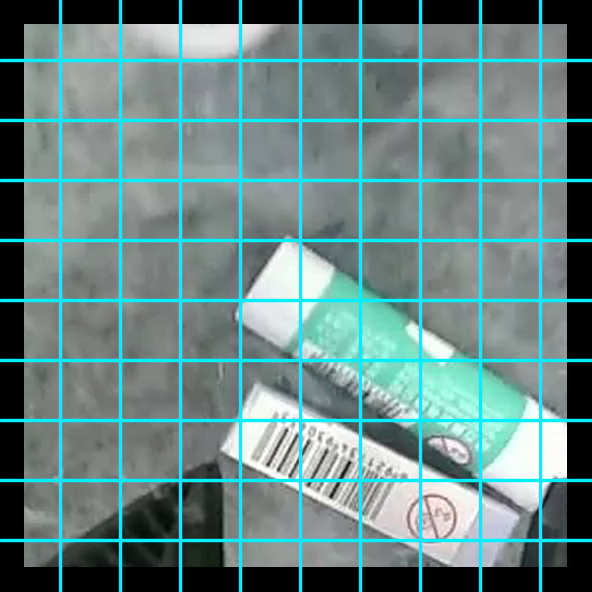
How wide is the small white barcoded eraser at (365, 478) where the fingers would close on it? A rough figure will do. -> 16 mm
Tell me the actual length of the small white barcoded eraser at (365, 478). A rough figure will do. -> 59 mm
